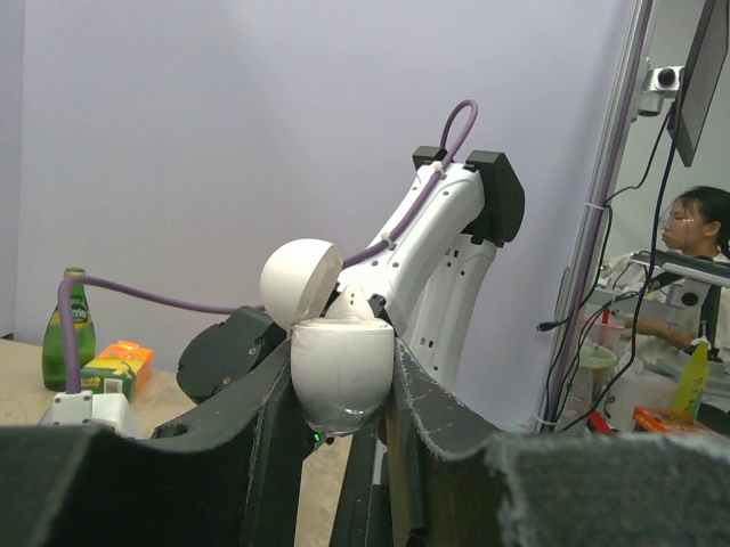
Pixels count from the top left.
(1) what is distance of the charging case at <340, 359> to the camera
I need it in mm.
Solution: 99 mm
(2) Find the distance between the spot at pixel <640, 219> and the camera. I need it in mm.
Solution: 1091 mm
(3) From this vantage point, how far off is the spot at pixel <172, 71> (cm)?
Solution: 77.4 cm
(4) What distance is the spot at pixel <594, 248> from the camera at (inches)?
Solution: 28.6 in
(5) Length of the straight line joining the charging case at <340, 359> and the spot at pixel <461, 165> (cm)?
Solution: 36.8 cm
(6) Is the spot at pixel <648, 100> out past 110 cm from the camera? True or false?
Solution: false
